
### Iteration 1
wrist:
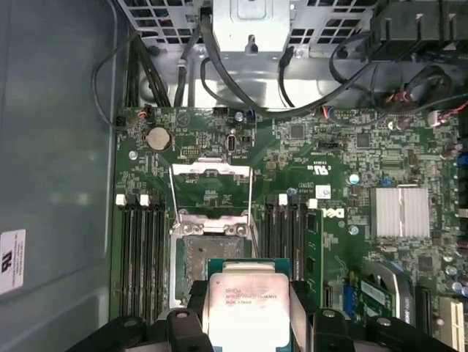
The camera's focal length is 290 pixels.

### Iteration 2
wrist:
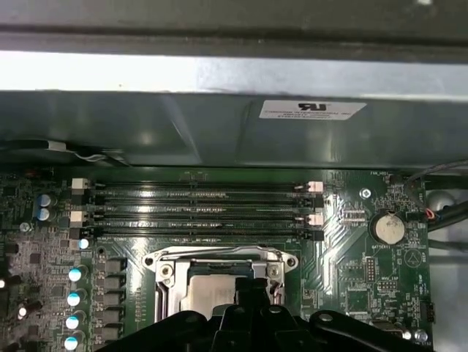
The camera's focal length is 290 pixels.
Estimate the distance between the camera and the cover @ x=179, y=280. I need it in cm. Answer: 18.4 centimetres.
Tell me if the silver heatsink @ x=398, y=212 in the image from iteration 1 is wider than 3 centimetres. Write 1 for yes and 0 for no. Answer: 1
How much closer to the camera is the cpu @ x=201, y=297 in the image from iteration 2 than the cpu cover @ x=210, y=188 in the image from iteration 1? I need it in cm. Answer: 7.3 centimetres.
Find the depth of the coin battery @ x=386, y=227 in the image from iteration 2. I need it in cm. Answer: 19.2 centimetres.
